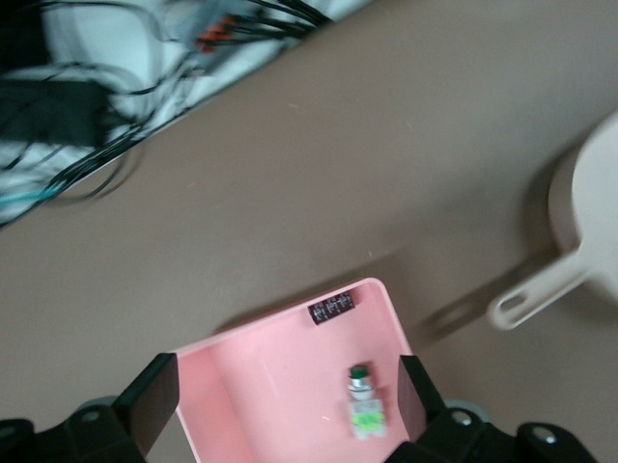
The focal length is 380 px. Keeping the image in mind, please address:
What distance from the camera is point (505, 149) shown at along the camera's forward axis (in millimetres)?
457

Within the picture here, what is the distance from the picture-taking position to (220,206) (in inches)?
18.98

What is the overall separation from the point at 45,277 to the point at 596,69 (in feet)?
2.460

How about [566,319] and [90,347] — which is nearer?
[566,319]

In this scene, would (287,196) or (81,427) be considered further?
(287,196)

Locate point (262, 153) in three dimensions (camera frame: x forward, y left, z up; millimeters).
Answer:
(479, 64, 105)

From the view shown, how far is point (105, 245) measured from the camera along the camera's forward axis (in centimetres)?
49.4

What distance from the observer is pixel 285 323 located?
1.553 ft

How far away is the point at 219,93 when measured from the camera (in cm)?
48.4

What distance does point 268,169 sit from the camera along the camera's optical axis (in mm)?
478

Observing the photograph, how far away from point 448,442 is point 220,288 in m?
0.416

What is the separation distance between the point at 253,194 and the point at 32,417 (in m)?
0.423

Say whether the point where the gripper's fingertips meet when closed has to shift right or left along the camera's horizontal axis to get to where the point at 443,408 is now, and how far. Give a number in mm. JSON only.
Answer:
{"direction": "right", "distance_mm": 50}

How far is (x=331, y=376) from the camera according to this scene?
46.9cm

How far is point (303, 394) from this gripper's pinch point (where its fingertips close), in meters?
0.337

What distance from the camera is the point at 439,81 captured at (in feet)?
1.518

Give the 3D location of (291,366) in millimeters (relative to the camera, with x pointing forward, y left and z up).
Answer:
(473, 26, -165)

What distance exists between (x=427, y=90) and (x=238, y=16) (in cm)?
25.7

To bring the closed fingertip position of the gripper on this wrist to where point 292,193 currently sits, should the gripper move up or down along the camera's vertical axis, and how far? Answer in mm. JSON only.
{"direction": "up", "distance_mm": 116}

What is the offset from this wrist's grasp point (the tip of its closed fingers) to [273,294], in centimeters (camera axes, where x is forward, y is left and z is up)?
(31.2, 3.8, -1.3)

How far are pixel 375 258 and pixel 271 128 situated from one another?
210 mm

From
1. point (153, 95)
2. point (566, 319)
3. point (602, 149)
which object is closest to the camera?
point (602, 149)

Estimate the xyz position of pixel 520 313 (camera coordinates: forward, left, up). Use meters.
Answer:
(0.443, -0.249, -0.093)

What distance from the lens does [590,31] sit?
0.450 m

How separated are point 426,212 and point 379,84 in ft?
0.562

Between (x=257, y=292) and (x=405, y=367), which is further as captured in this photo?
(x=257, y=292)

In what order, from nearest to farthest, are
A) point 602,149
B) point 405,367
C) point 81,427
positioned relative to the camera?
point 81,427, point 405,367, point 602,149
